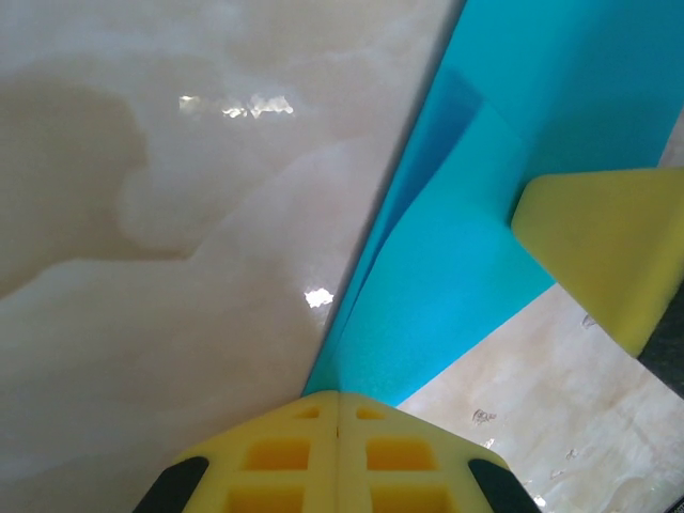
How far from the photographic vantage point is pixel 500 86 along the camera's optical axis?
8.7cm

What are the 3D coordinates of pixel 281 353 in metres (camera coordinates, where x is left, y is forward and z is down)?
(0.011, 0.083, 0.018)

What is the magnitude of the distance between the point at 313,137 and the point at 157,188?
2.6 centimetres

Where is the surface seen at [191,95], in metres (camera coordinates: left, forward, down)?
(0.021, 0.060, -0.024)

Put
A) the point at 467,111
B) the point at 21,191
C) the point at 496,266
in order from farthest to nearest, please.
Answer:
the point at 496,266
the point at 467,111
the point at 21,191

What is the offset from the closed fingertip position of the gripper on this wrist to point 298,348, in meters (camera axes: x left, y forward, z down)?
(0.008, -0.009, -0.016)

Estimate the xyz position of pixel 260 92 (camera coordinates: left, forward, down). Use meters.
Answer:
(0.012, 0.064, -0.026)

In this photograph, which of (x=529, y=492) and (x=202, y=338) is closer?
(x=202, y=338)

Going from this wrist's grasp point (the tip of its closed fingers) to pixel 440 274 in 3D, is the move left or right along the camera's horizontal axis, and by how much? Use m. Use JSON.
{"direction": "right", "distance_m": 0.023}

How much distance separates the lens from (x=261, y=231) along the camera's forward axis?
0.237 ft

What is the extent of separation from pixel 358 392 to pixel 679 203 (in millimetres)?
69

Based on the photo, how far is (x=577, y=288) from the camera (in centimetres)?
7.6

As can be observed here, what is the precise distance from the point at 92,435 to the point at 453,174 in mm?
83

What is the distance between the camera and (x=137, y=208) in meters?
0.06

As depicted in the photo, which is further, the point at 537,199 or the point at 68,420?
the point at 537,199

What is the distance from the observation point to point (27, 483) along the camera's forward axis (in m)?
0.07

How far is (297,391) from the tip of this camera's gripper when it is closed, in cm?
1.2

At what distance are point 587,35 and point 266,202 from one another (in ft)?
0.28

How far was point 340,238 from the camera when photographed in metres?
0.08

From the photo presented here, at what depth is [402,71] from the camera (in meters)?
0.07

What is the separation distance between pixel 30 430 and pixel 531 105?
0.11m

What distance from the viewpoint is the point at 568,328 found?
0.453 ft

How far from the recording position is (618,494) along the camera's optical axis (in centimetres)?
23.3

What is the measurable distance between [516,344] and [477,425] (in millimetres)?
29

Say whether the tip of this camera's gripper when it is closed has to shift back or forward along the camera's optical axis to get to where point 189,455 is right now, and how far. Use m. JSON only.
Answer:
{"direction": "back", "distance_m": 0.028}

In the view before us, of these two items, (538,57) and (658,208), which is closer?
(658,208)

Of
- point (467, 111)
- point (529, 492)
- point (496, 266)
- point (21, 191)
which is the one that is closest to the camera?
point (21, 191)
